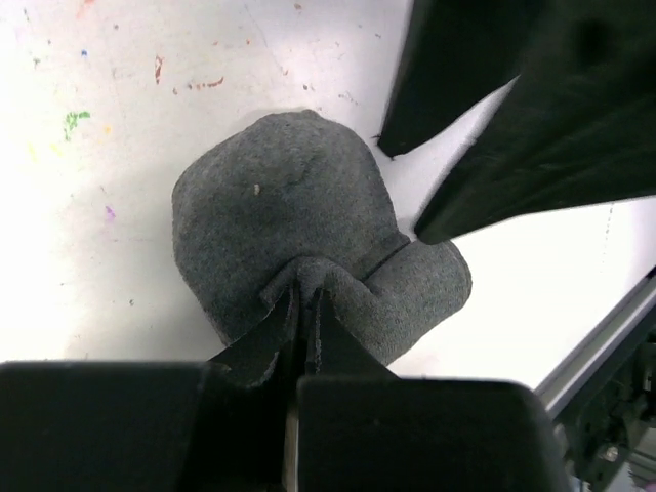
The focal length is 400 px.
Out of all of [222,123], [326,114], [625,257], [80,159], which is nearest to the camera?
[80,159]

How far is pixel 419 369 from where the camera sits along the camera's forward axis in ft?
0.645

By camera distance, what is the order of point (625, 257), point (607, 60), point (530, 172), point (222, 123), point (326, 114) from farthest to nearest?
point (625, 257) → point (326, 114) → point (222, 123) → point (530, 172) → point (607, 60)

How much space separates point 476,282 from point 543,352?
0.080 metres

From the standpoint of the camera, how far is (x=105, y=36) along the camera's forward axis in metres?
0.126

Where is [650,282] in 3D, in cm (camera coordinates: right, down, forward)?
(26.2, 2.7, 32.1)

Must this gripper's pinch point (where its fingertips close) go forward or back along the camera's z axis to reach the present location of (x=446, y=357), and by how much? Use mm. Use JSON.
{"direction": "forward", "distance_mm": 56}

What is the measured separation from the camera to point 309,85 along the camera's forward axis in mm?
162

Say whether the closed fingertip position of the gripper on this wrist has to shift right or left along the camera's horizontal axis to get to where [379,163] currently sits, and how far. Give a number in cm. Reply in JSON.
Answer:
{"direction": "right", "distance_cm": 3.0}

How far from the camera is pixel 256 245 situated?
137 mm

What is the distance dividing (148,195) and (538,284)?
0.729 ft

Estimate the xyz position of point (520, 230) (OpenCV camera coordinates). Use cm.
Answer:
(11.3, -1.1, 23.2)

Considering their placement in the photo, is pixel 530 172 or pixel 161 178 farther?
pixel 161 178

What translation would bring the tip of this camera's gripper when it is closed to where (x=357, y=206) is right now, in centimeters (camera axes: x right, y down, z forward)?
(1.8, -3.4, 0.5)

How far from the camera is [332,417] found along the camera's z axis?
31mm

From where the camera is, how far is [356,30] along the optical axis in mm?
172

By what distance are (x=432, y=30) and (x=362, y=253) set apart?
8.2 centimetres

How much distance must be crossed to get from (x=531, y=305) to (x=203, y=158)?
0.206 metres

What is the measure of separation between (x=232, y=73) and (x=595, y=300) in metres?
0.278

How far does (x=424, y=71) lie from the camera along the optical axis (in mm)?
121

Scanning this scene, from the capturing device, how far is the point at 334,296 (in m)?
0.147

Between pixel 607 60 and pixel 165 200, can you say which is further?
pixel 165 200

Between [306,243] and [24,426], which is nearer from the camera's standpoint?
[24,426]

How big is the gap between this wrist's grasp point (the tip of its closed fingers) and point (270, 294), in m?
0.017

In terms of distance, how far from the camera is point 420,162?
7.57 inches

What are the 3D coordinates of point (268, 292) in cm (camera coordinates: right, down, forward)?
(-2.0, 1.5, 14.0)
